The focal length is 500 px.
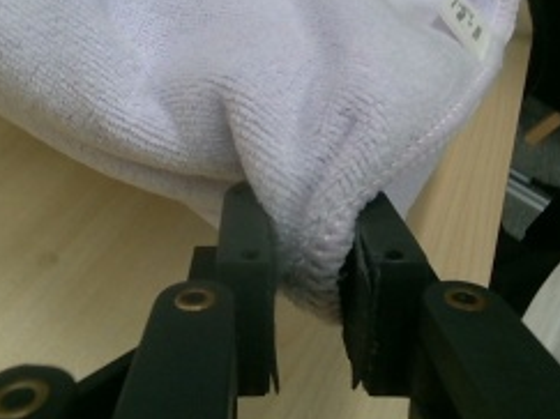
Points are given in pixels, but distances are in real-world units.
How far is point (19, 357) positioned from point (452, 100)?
136 millimetres

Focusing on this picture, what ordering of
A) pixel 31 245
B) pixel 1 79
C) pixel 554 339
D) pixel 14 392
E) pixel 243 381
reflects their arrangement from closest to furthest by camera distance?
pixel 14 392 < pixel 243 381 < pixel 1 79 < pixel 31 245 < pixel 554 339

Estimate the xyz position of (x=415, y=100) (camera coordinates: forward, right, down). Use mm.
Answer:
(99, 27, -22)

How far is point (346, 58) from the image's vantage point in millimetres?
104

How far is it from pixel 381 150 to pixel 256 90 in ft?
0.086

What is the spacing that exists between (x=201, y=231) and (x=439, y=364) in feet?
0.426

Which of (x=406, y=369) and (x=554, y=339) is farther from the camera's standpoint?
(x=554, y=339)

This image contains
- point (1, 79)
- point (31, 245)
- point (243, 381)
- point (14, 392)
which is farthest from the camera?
point (31, 245)

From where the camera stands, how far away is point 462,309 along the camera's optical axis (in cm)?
7.0

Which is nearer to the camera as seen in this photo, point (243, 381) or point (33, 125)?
point (243, 381)

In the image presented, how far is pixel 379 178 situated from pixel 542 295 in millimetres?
252

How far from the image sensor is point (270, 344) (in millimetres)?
79

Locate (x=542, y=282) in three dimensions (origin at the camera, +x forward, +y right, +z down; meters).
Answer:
(0.310, 0.157, 0.043)

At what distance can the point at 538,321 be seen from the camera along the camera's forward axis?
0.290m

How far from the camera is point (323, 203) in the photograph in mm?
93

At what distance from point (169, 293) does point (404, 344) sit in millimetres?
38

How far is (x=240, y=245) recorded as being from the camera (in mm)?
83

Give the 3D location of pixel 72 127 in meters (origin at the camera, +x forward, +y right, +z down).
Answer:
(0.102, -0.043, -0.017)

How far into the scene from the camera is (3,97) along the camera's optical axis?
10.5 centimetres

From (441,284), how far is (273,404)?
0.340ft

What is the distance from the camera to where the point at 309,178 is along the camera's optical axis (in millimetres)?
95

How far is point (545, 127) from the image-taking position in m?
1.390

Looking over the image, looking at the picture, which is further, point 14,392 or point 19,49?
point 19,49
